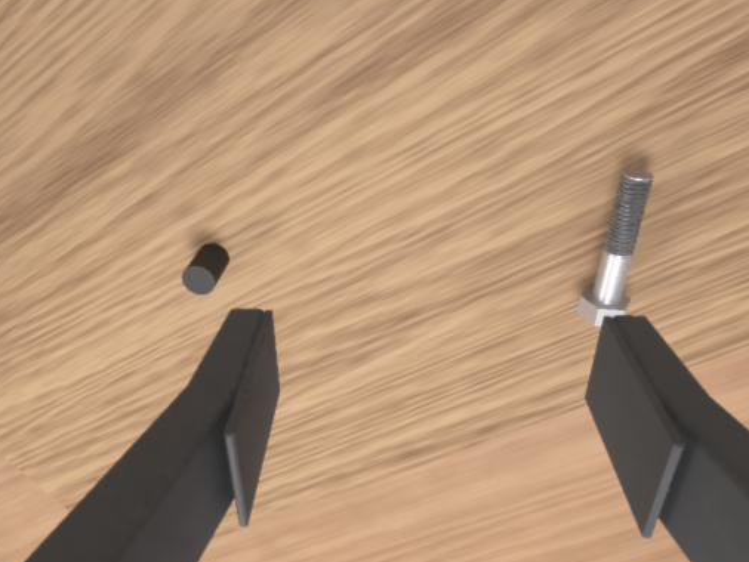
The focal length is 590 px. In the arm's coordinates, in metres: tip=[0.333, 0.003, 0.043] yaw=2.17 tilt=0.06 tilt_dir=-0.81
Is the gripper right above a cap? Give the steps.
Cap: at (206, 268)
Where the gripper would land: (432, 138)
Error right in the image ≈ -0.095 m
Error up in the image ≈ -0.055 m
Image right, in the arm's axes = (cos(yaw), sin(yaw)) = (cos(2.17), sin(2.17)) = (-0.564, 0.826)
Image up, in the arm's axes = (-sin(yaw), cos(yaw)) = (-0.826, -0.564)
Move = error right * image right + error up * image up = -0.095 * (-0.564, 0.826) + (-0.055) * (-0.826, -0.564) = (0.099, -0.047) m
New position = tip + move = (0.333, 0.003) + (0.099, -0.047) = (0.432, -0.044) m
Length of the move = sqrt(0.099^2 + (-0.047)^2) = 0.110 m
Lined up (within 0.02 m)? 0.110 >= 0.02, so no
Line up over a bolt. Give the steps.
Bolt: at (617, 250)
Where the gripper would land: (432, 138)
Error right in the image ≈ 0.077 m
Error up in the image ≈ -0.039 m
Image right, in the arm's axes = (cos(yaw), sin(yaw)) = (cos(2.17), sin(2.17)) = (-0.564, 0.826)
Image up, in the arm's axes = (-sin(yaw), cos(yaw)) = (-0.826, -0.564)
Move = error right * image right + error up * image up = 0.077 * (-0.564, 0.826) + (-0.039) * (-0.826, -0.564) = (-0.011, 0.086) m
New position = tip + move = (0.333, 0.003) + (-0.011, 0.086) = (0.322, 0.089) m
Length of the move = sqrt((-0.011)^2 + 0.086^2) = 0.087 m
Lined up to begin with (within 0.02 m)? 0.087 >= 0.02, so no
